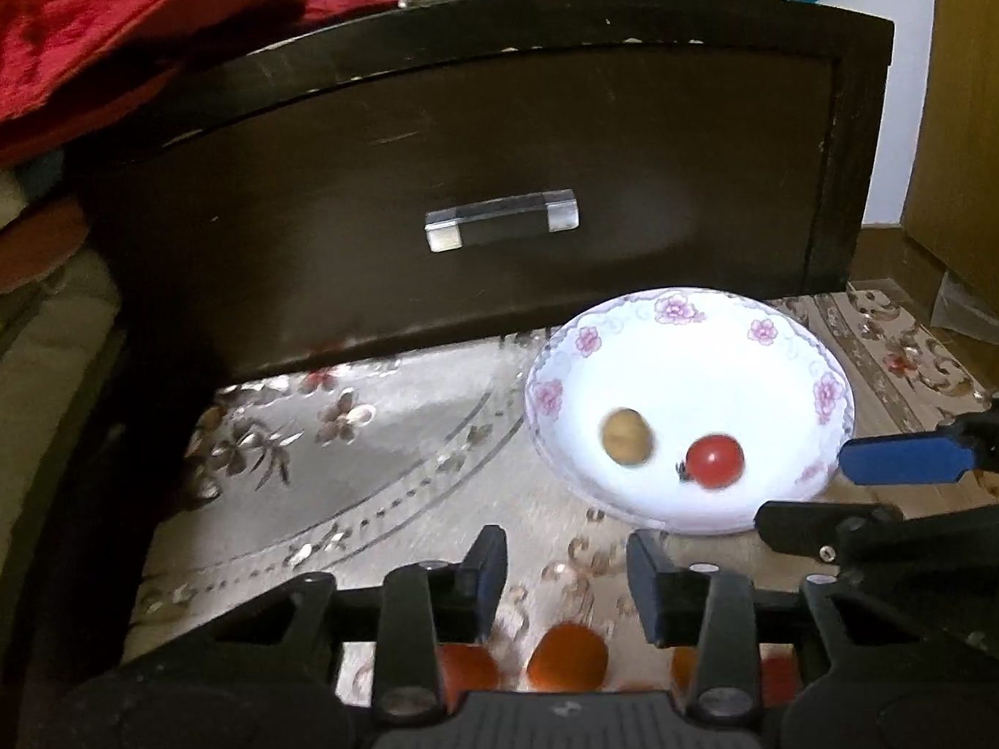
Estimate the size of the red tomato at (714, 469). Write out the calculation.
Actual span ~ 2.7 cm
Opposite edges: (714, 434), (714, 489)
Span in the image = 489 - 434 = 55 px
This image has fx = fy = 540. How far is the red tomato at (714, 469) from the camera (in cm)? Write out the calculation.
Depth = focal length * actual span / span in the image = 540 * 2.7 / 55 = 26.5 cm
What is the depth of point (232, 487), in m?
0.293
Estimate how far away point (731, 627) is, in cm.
7.8
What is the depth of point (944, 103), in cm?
59.4
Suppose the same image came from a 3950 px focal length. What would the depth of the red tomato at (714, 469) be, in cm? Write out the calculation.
Depth = focal length * actual span / span in the image = 3950 * 2.7 / 55 = 193.9 cm
